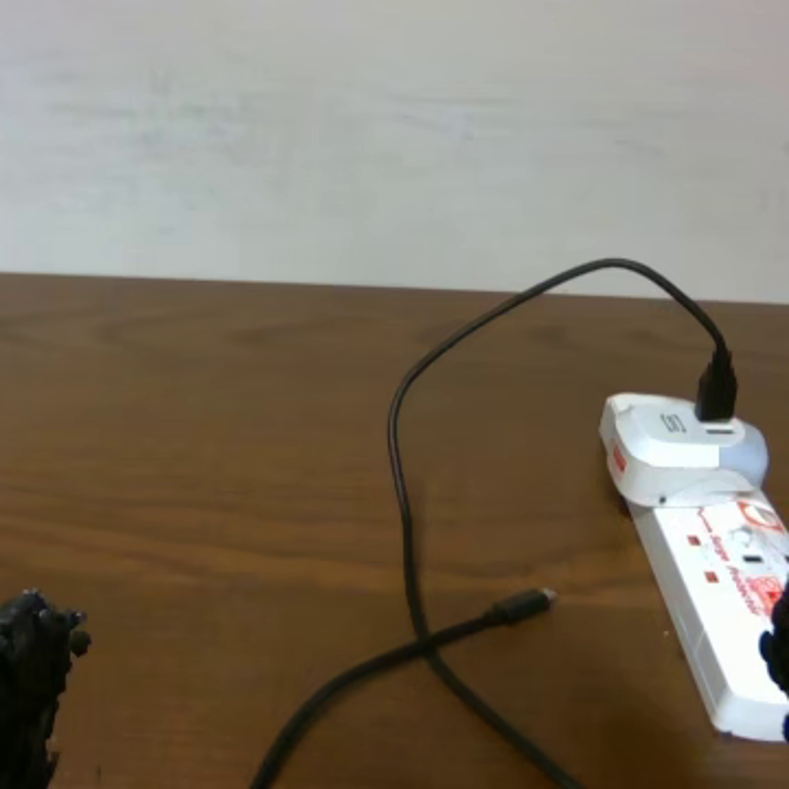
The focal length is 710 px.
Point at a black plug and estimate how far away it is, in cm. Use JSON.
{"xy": [717, 391], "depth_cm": 33.6}
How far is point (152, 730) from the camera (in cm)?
25.7
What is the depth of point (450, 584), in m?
0.322
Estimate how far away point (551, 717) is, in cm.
26.4
